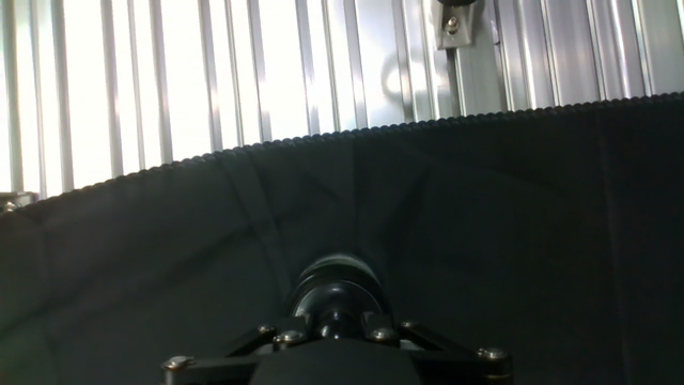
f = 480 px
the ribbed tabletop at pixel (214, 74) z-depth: 39.0 cm
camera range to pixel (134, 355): 36.9 cm
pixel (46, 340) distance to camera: 36.6 cm
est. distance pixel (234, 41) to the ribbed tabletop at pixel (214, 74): 3.2 cm
